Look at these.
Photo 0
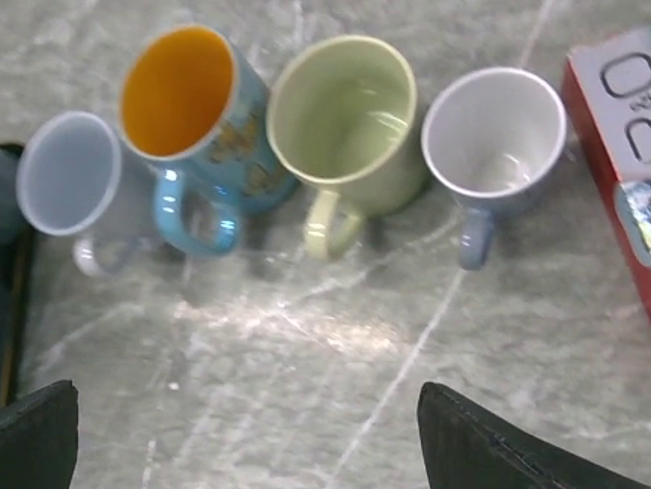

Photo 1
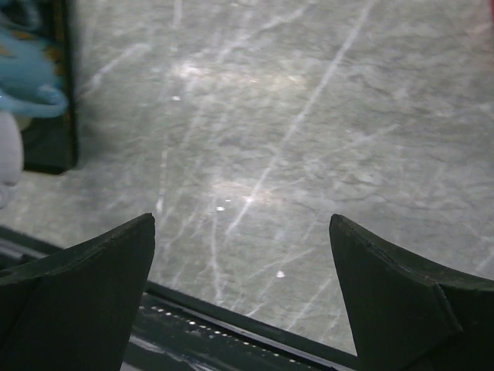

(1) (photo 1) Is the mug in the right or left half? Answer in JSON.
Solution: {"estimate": "left"}
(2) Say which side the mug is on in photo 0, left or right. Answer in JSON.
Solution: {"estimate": "left"}
